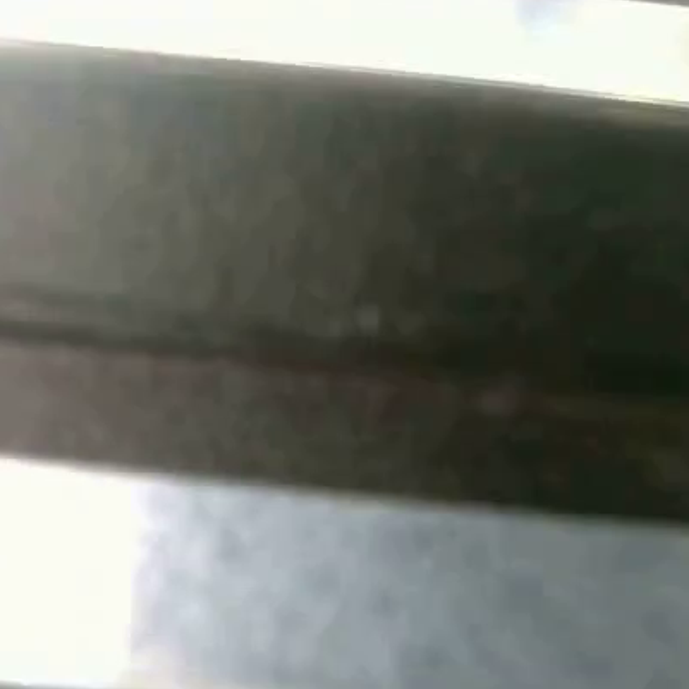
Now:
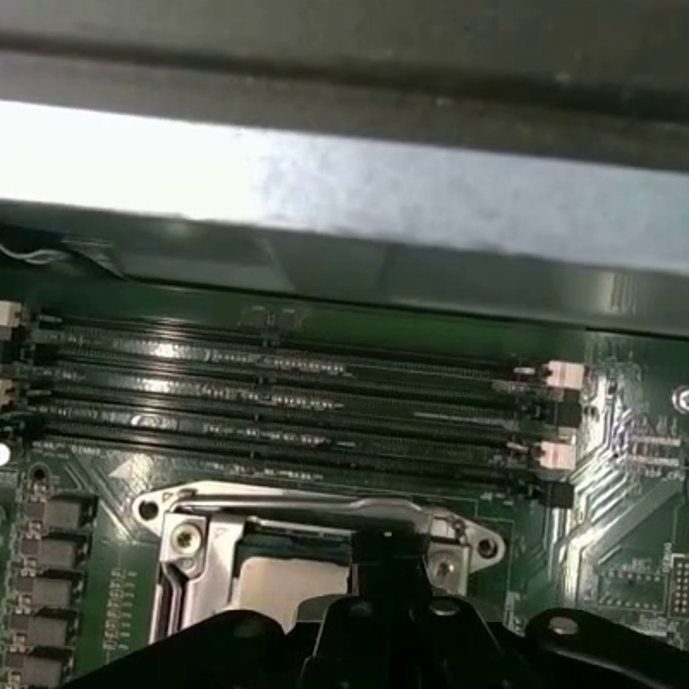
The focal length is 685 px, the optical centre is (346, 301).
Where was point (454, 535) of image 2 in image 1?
hidden
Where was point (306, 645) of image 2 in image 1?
out of view
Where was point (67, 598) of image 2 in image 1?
out of view
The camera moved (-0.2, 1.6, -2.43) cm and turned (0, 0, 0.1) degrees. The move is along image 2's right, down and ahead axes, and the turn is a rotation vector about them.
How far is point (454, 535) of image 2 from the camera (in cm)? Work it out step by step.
Match in image 1: hidden, so can't triangulate
Depth by eye ≈ 18.3 cm
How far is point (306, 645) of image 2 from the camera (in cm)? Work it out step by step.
Match in image 1: out of view, so can't triangulate
Depth by eye ≈ 10.9 cm
